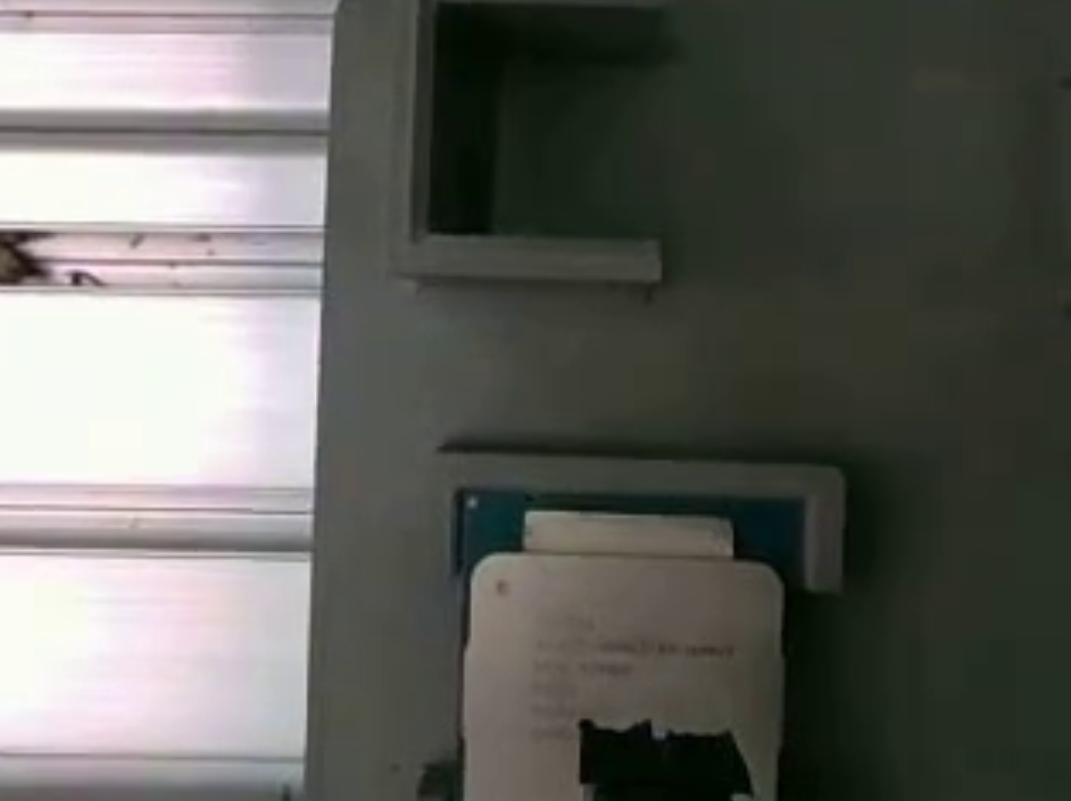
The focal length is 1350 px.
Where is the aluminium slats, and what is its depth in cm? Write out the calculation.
Pixel: (86, 376)
Edges: (76, 484), (79, 290)
Size in the image = √((79 - 76)² + (484 - 290)²) = 194 px
Physical size ≈ 3.0 cm
Depth = focal length · physical size / size in the image = 1350 · 3.0 / 194 = 20.9 cm
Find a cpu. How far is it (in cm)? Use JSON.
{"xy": [622, 635], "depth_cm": 18.2}
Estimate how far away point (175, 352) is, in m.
0.204
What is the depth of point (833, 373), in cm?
19.8
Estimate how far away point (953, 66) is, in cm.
19.9
